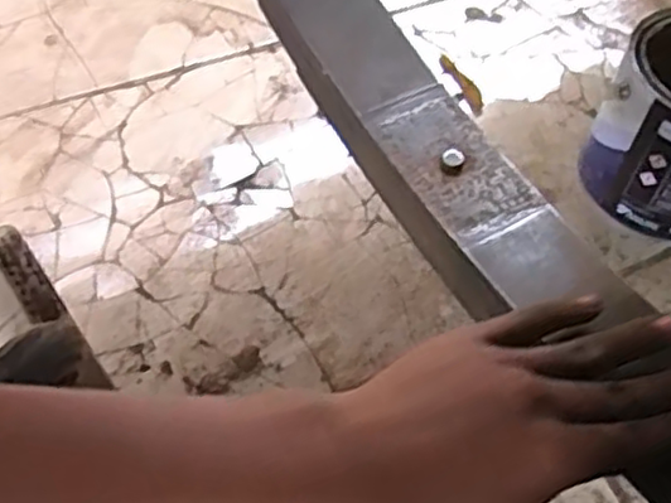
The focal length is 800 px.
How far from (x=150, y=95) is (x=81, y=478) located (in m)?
0.569

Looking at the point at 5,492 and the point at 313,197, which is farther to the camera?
the point at 313,197

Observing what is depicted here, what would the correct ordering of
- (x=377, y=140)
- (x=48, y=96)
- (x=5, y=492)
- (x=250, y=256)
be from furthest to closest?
(x=48, y=96) > (x=250, y=256) > (x=377, y=140) > (x=5, y=492)

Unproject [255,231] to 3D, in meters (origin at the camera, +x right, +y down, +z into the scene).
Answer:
(-0.072, -0.018, 0.722)

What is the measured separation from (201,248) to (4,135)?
0.746 feet

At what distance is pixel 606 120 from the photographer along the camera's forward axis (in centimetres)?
70.4

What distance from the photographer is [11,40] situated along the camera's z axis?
82.6cm

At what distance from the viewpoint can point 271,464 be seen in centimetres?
31.4

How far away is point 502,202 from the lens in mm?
444

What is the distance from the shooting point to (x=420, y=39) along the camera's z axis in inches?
33.85

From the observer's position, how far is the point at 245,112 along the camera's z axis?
79.9 cm

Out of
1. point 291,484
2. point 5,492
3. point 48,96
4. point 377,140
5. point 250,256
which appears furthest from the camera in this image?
point 48,96

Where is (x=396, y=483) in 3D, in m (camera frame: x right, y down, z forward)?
(0.024, 0.090, 0.321)

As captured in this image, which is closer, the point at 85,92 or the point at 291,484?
the point at 291,484

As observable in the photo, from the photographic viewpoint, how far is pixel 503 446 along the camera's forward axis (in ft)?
1.058

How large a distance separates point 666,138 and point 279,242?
0.334 meters

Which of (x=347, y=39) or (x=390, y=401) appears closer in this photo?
(x=390, y=401)

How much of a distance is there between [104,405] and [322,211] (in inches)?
17.56

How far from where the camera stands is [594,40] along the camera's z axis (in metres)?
0.863

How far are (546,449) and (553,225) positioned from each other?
0.488ft

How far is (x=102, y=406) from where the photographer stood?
11.97 inches

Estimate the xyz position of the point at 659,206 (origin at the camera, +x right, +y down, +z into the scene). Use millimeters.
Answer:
(279, -39, 692)

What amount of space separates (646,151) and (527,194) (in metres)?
0.267
